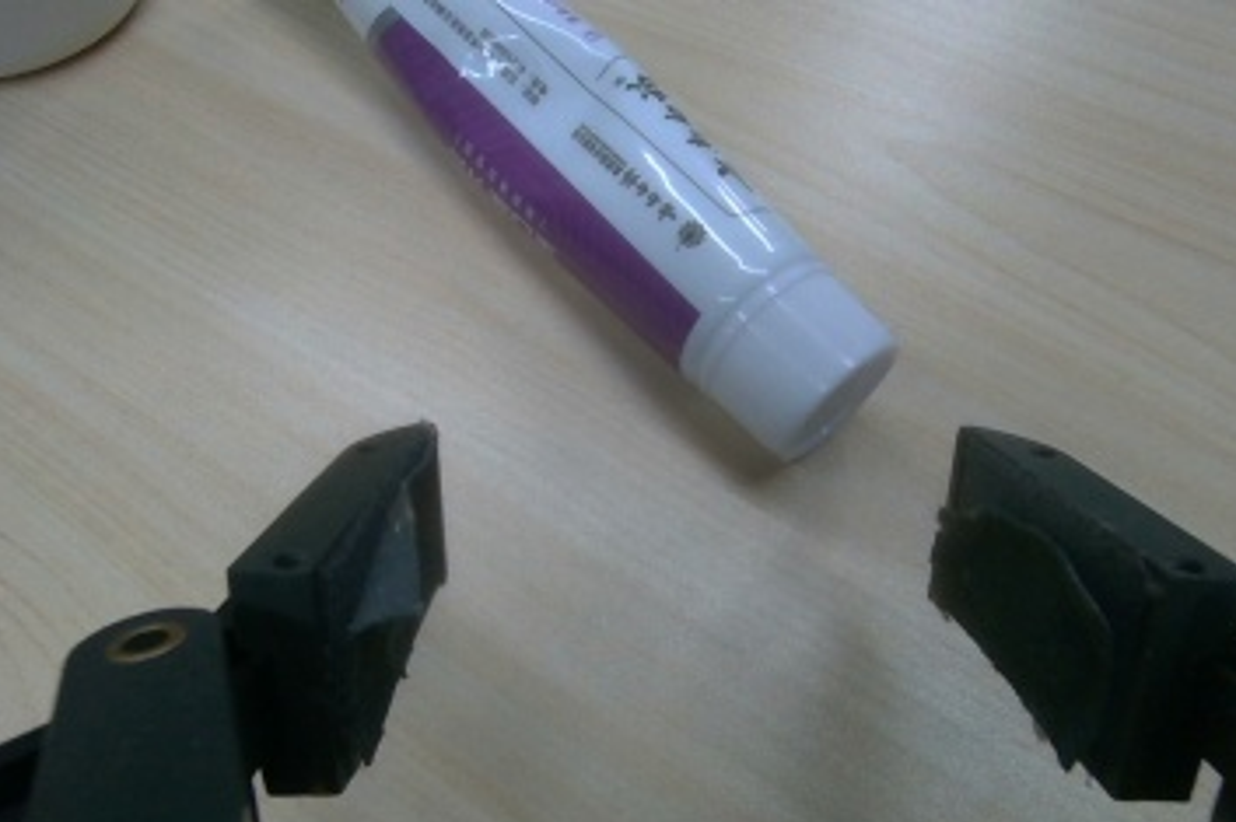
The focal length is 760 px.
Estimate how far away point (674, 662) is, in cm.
12.2
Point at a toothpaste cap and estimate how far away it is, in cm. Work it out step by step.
Position in the image: (800, 362)
Opposite edges: (738, 418), (857, 299)
Apparent size = √((857 - 738)² + (418 - 299)²) = 168 px
Actual size ≈ 2.6 cm
Depth = focal length × actual size / apparent size = 760 × 2.6 / 168 = 11.8 cm
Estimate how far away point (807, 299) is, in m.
0.12
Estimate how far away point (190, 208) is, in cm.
16.6
